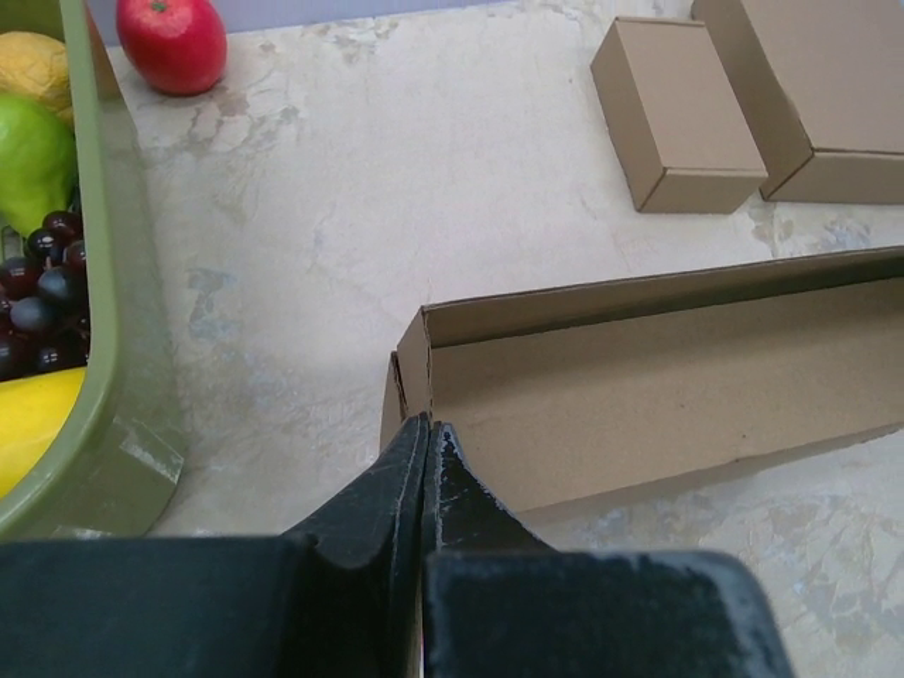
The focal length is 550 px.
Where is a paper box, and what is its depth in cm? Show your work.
Location: (588, 389)
Opposite edges: (635, 279), (661, 480)
Size in the image = √((661 − 635)² + (480 − 279)²) = 203 px
True size ≈ 6.9 cm
Distance from the camera = focal length × true size / size in the image = 550 × 6.9 / 203 = 18.7 cm
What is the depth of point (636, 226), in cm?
46.1
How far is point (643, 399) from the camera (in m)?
0.195
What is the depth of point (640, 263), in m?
0.446
